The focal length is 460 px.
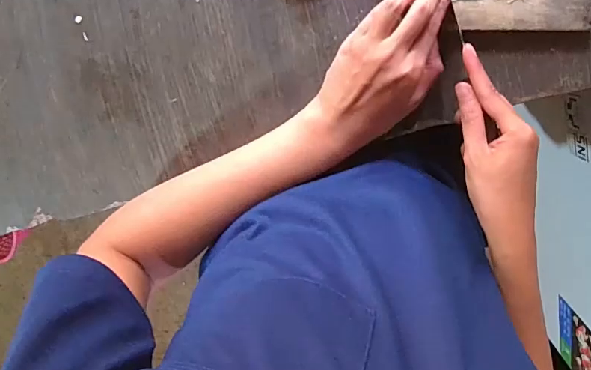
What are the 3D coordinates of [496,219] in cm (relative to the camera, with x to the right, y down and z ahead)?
(16.3, 3.0, 35.2)

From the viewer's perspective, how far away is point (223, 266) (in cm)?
35.9

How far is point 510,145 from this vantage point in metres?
0.344

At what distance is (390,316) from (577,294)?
82.8cm

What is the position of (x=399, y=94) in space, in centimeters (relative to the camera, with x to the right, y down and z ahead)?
(8.6, -7.6, 37.3)

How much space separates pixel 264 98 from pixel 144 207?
0.502ft

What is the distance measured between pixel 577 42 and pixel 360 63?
244 millimetres

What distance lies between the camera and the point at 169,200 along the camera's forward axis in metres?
0.388

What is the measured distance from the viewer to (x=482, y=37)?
0.405 m

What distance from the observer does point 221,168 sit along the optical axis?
400 mm

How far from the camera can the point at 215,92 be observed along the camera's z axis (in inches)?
17.24

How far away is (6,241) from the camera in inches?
54.87

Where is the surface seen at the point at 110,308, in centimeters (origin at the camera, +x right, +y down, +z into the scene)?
(-12.7, 8.4, 28.7)

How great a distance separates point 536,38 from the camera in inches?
15.69

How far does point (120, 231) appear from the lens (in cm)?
38.3
